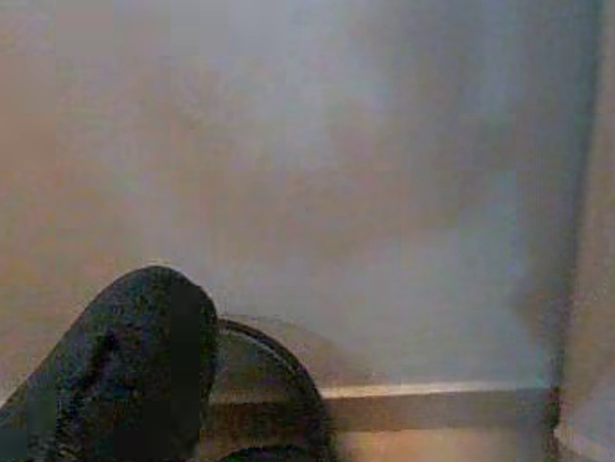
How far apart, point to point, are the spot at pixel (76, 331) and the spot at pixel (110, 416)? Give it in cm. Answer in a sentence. The distance separating the spot at pixel (76, 331) and the spot at pixel (110, 416) is roughly 1.5 cm.
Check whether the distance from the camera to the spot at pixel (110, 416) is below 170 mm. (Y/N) Y
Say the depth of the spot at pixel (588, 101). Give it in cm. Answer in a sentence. The range from the camera to the spot at pixel (588, 101) is 41.5 cm.
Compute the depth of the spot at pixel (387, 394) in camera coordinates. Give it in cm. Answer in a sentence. Looking through the camera, the spot at pixel (387, 394) is about 74.8 cm away.
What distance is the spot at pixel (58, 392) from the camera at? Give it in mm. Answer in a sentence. The spot at pixel (58, 392) appears at a camera distance of 72 mm.
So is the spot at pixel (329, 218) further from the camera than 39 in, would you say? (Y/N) N
